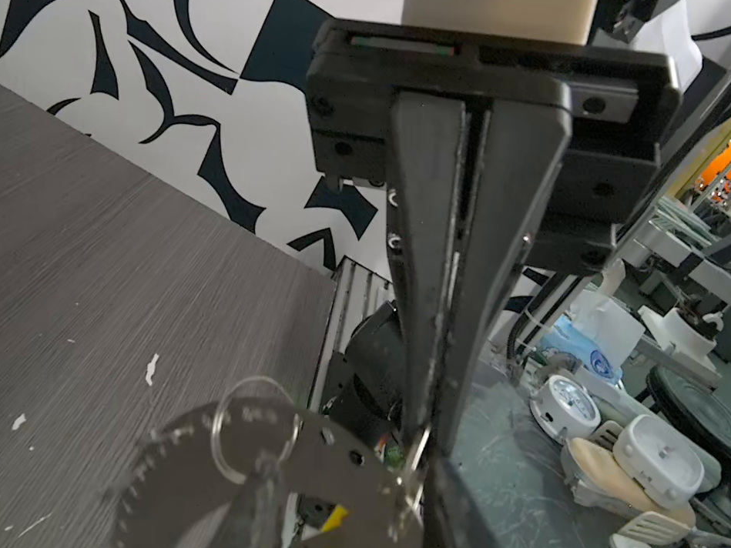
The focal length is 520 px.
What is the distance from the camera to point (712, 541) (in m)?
0.713

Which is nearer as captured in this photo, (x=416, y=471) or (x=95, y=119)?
(x=416, y=471)

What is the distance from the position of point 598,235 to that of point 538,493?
1.810 feet

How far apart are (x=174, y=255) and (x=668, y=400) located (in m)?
1.431

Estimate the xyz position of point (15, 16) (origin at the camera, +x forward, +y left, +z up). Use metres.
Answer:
(0.674, 0.497, 0.342)

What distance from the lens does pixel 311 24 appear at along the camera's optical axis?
25.61 inches

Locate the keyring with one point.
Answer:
(216, 445)

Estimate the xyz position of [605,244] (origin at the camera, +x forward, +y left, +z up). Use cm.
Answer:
(16.2, -7.4, 1.0)

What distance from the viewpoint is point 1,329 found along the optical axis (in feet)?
1.397

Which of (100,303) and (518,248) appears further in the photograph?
(100,303)

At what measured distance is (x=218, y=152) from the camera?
29.38 inches

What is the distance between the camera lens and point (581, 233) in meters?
0.163

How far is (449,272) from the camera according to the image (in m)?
0.121

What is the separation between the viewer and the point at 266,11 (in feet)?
2.122

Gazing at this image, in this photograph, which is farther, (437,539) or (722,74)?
(722,74)

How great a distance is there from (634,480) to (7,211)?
0.768 meters

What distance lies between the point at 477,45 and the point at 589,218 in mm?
64

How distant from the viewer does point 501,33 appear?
0.450 ft
